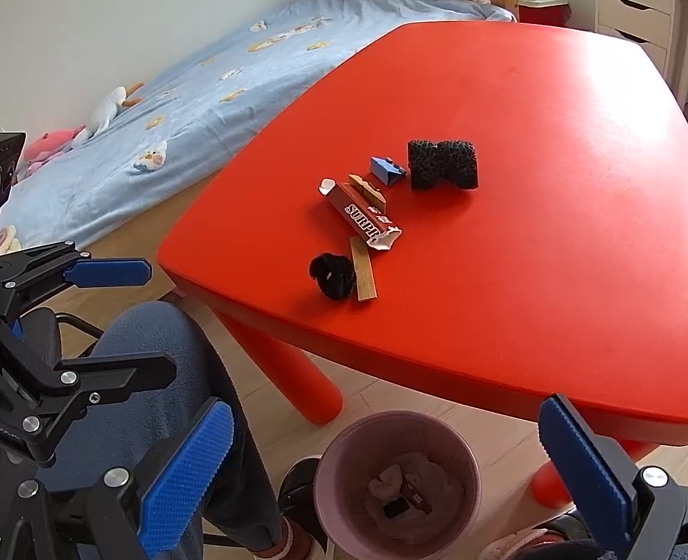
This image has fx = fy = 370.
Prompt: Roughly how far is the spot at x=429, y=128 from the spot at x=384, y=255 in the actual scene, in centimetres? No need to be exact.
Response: 17 cm

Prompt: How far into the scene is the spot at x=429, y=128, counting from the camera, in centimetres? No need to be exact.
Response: 35 cm

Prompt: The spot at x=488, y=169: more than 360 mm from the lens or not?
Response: Nope

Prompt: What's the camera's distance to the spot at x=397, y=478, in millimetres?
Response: 543 mm

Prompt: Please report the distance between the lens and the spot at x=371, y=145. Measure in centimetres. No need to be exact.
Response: 35 cm

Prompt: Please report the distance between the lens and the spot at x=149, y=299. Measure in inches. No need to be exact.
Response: 32 in

